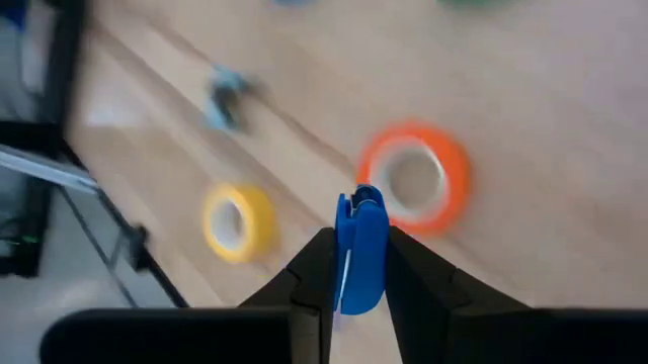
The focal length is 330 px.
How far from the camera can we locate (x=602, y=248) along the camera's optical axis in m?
0.158

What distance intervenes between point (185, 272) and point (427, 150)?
28.5 cm

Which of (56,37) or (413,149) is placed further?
(56,37)

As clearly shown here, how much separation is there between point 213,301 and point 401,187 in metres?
0.226

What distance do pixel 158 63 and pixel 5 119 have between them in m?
0.263

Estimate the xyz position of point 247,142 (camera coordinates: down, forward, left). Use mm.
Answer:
(-35, 279, 66)

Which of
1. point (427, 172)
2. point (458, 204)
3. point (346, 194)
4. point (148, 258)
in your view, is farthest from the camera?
point (148, 258)

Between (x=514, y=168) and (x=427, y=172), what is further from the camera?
(x=427, y=172)

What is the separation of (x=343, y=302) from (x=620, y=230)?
0.146 meters

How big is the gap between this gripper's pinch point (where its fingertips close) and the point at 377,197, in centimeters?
1.8

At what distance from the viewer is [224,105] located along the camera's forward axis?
269 mm

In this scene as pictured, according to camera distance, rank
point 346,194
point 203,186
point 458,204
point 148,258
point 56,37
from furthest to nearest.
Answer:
point 56,37 > point 148,258 > point 203,186 > point 346,194 > point 458,204

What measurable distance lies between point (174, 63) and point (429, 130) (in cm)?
26.9

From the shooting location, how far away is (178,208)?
34.0cm

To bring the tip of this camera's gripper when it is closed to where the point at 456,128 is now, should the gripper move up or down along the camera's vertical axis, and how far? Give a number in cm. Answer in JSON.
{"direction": "up", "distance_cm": 5.0}

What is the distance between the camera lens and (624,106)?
0.491 feet

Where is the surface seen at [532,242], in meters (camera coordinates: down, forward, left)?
(0.032, 0.174, -0.111)

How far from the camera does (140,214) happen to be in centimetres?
38.1

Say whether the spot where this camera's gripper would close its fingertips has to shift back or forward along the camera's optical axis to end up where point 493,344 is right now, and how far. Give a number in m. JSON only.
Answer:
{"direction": "back", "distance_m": 0.065}

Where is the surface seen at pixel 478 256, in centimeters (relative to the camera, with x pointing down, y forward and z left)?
(4.3, 18.9, -8.9)

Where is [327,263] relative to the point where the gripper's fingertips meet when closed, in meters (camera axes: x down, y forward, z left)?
(0.000, -0.033, 0.010)

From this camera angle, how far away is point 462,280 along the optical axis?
2.65 inches

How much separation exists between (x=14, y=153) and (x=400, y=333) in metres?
0.537

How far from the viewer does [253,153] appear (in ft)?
0.908

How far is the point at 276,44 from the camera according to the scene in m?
0.254

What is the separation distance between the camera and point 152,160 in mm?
359

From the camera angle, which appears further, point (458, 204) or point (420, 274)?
point (458, 204)
